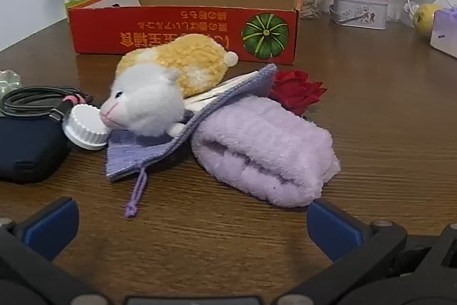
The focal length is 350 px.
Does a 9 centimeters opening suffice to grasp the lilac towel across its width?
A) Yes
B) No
A)
